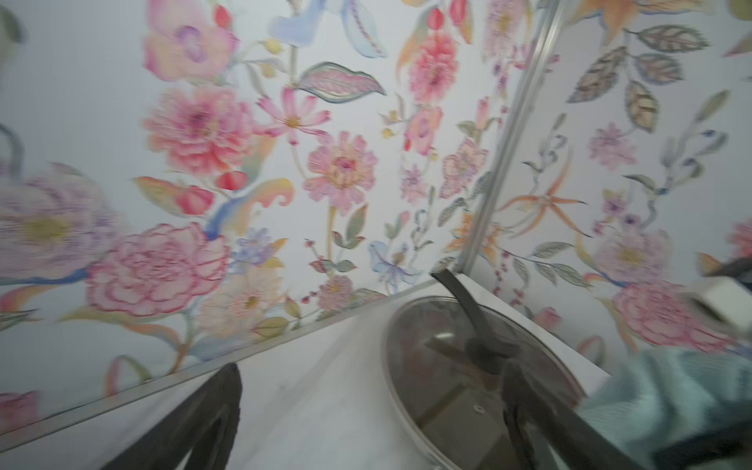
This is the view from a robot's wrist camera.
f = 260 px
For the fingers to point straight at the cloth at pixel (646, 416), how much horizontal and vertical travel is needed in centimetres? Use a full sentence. In the plane perpendicular to the gripper's axis, the tool must move to align with the cloth by 20.5 centimetres to the right and 11.8 centimetres down.
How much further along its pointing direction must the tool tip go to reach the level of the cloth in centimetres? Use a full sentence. The axial distance from the jaws to the cloth is 5.4 centimetres.
